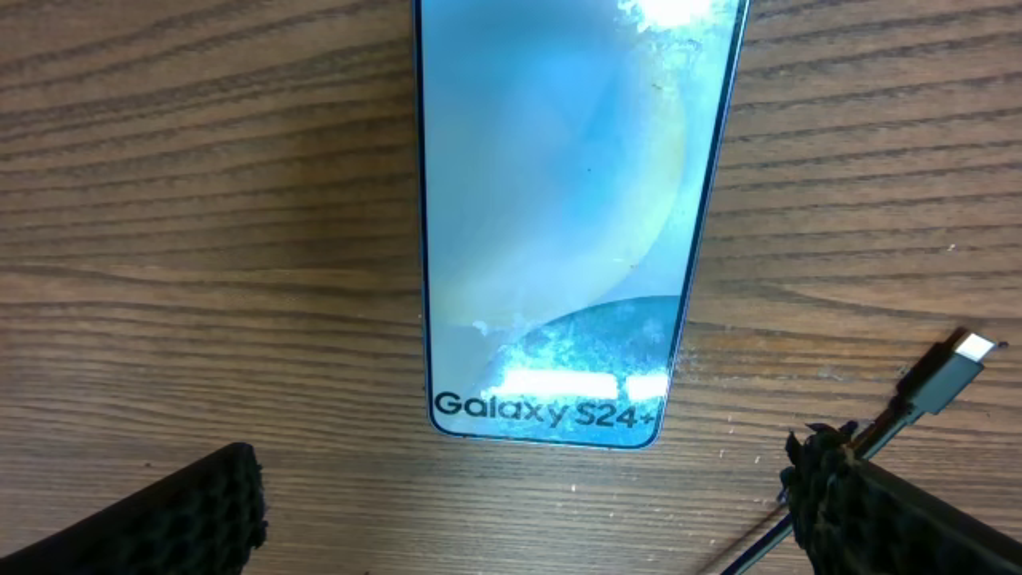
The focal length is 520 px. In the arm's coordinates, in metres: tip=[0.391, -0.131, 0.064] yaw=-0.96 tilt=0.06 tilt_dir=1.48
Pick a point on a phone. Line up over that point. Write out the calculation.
Phone: pixel (562, 224)
Where the gripper would land: (520, 318)
Gap right in the image: about 0.011 m
Gap up in the image: about 0.029 m
Image right, in the arm's axes = (cos(yaw), sin(yaw)) = (cos(-0.96), sin(-0.96)) = (0.574, -0.819)
Image up, in the arm's axes = (-sin(yaw), cos(yaw)) = (0.819, 0.574)
Move = gap right * image right + gap up * image up = 0.011 * (0.574, -0.819) + 0.029 * (0.819, 0.574) = (0.030, 0.008) m
Target = tip + move = (0.391, -0.131) + (0.030, 0.008) = (0.421, -0.123) m
Length of the move = sqrt(0.030^2 + 0.008^2) = 0.031 m
Lined up before the move (within 0.02 m)? 0.031 >= 0.02, so no
